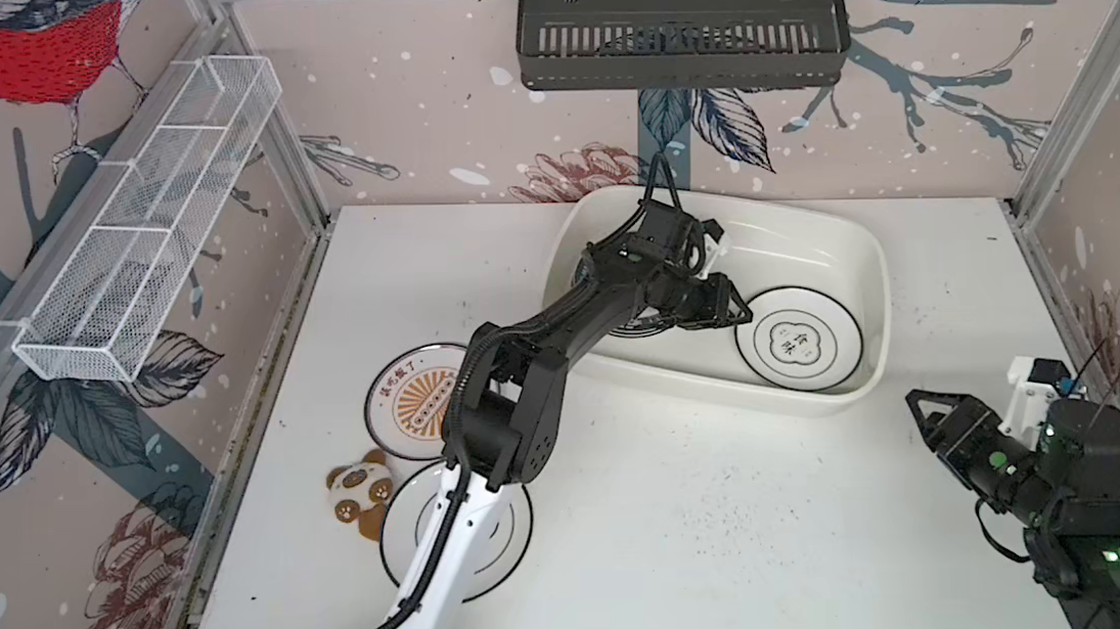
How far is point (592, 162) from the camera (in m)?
1.22
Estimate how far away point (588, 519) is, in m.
0.91
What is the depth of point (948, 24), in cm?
102.6
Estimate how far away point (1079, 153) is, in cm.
114.4
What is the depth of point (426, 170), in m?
1.22
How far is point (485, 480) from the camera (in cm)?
66.4
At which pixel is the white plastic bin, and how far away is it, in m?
(763, 236), 1.148 m
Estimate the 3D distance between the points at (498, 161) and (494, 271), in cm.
18.3
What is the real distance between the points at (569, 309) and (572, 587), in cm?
33.8
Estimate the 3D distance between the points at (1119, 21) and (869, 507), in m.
0.72
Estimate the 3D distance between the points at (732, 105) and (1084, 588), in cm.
78.6
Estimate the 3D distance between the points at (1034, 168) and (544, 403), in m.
0.97
